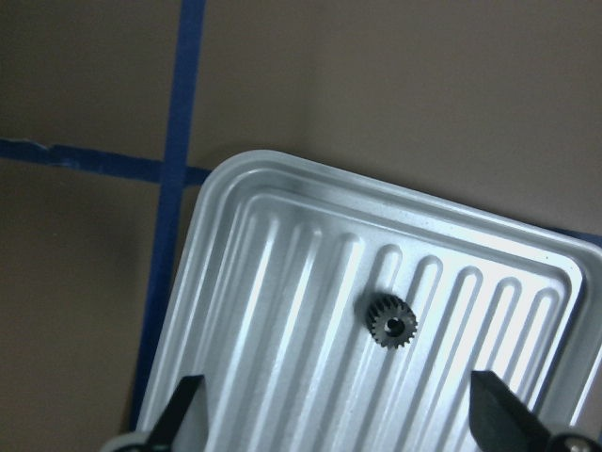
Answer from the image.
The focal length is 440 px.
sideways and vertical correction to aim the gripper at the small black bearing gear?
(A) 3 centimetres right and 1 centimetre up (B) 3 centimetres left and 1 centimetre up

(A) 3 centimetres right and 1 centimetre up

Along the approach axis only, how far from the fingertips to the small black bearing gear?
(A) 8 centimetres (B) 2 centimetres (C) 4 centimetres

(C) 4 centimetres

